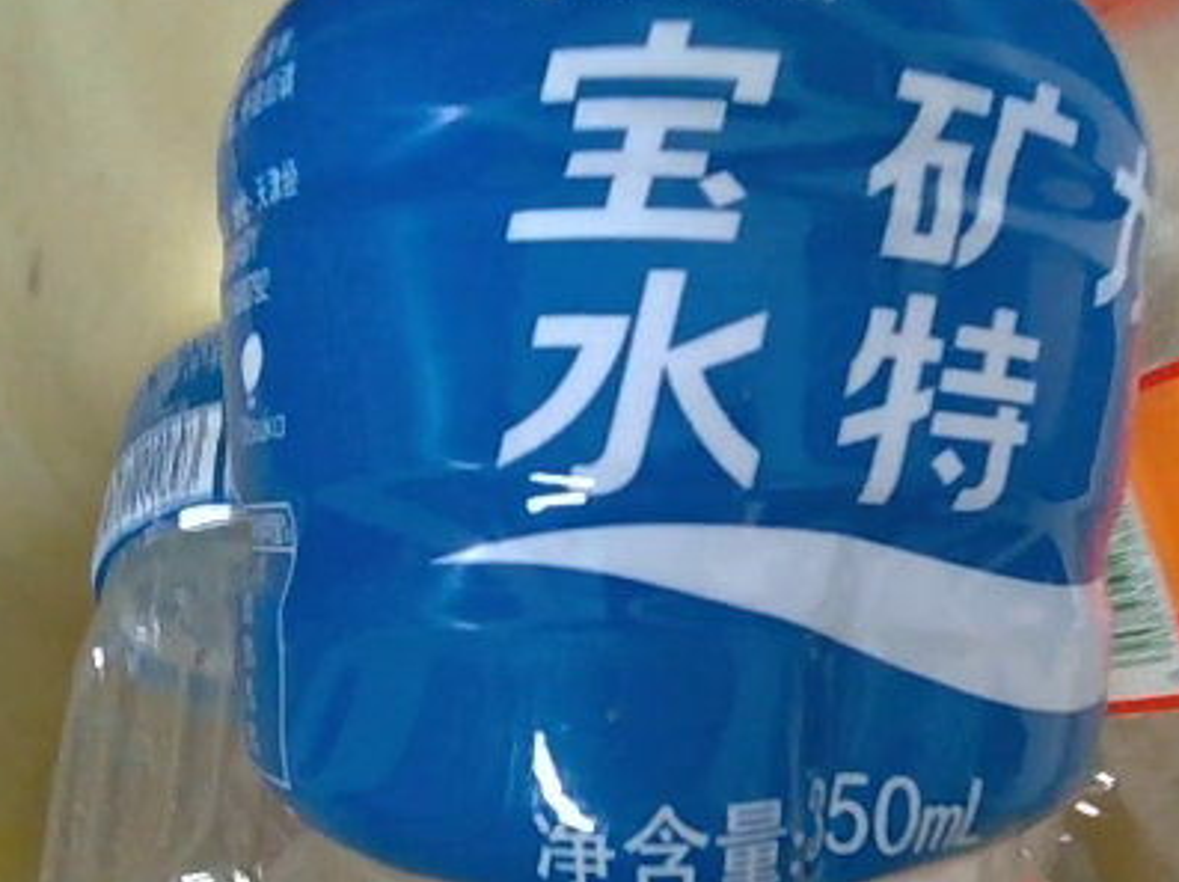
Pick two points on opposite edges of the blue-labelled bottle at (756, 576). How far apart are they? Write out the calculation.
True span ≈ 5.2 cm
Endpoints: (253, 576), (1097, 576)
Apparent span = 1097 - 253 = 844 px
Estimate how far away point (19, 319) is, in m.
0.20
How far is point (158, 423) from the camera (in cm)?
18.2
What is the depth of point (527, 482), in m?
0.06
